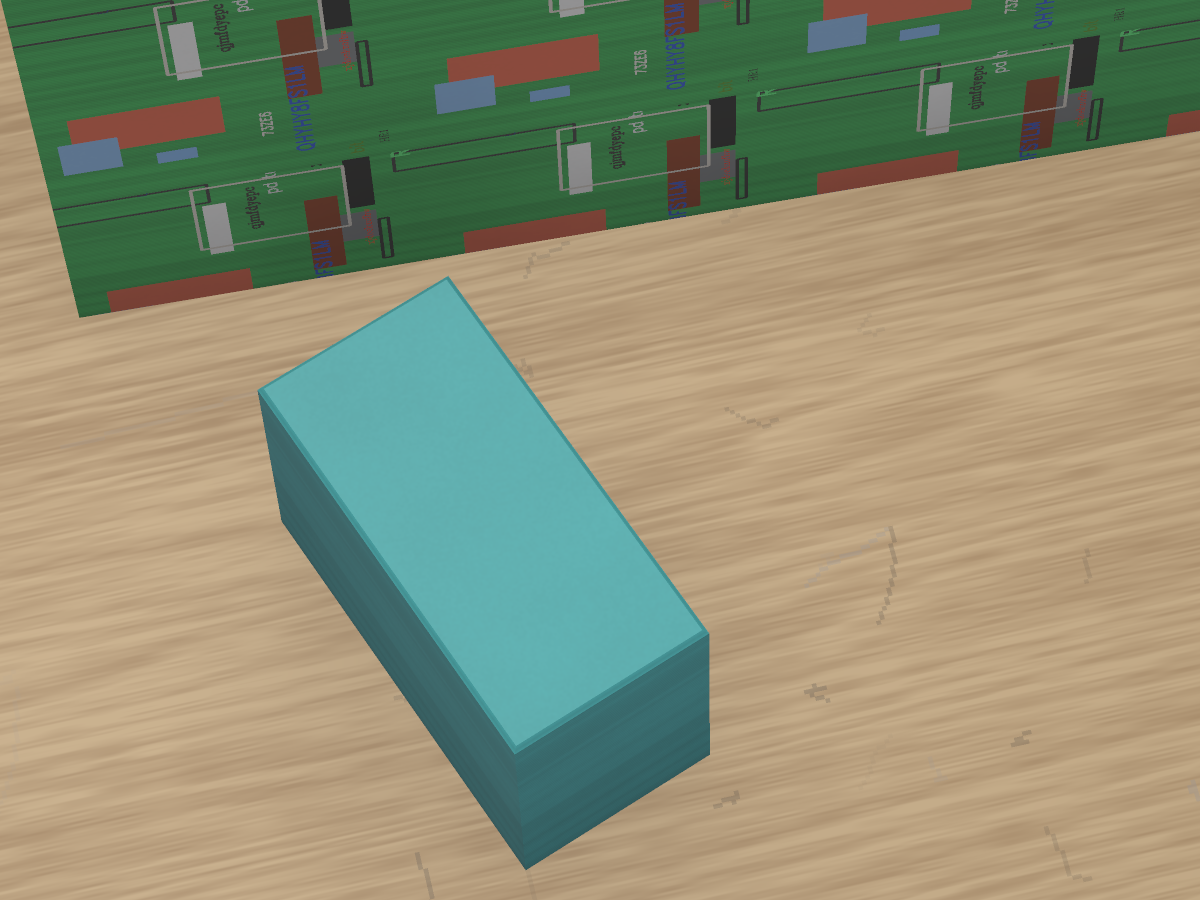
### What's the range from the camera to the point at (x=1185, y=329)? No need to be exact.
Around 914 mm

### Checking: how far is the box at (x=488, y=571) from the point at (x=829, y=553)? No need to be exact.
Around 81 mm

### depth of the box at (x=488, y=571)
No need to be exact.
Around 840 mm

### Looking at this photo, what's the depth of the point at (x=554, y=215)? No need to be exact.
Around 915 mm

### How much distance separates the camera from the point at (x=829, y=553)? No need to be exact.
Around 898 mm

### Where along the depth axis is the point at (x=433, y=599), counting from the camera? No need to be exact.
Around 838 mm

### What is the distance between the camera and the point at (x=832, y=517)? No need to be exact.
Around 901 mm

